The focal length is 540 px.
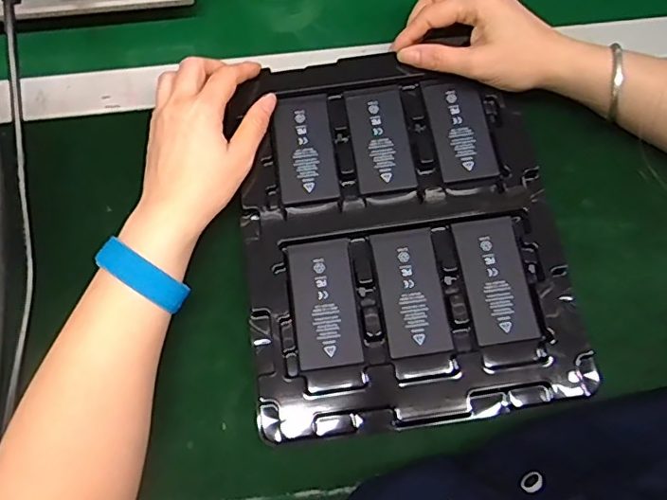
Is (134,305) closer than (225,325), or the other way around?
(134,305)

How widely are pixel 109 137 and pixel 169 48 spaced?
115 millimetres

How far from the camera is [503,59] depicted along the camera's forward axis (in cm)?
39.1

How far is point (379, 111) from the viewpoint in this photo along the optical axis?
41.1 centimetres

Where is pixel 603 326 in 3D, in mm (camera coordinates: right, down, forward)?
(186, 53, 374)

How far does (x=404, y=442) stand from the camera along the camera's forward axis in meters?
0.35

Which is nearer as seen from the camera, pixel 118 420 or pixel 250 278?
pixel 118 420

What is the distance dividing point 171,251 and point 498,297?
22.0cm

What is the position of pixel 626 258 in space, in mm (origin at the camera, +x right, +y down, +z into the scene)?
(212, 6, 390)

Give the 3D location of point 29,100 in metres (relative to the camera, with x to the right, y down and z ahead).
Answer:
(-0.242, -0.119, 0.430)

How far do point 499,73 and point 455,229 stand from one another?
0.12 metres

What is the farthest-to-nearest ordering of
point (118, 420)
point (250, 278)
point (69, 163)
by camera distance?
1. point (69, 163)
2. point (250, 278)
3. point (118, 420)

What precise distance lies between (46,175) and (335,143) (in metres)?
0.23

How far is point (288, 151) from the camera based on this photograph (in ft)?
1.33

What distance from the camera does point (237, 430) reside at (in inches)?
14.06

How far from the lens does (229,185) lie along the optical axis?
0.37 m

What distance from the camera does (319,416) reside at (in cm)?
35.2

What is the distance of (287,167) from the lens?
15.80 inches

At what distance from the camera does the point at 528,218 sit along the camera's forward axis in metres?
0.39

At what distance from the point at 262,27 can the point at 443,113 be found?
21.1 cm

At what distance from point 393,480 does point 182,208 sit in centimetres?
21.2

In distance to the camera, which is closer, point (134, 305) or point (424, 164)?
point (134, 305)

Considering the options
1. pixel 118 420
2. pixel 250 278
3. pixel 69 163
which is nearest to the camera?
pixel 118 420
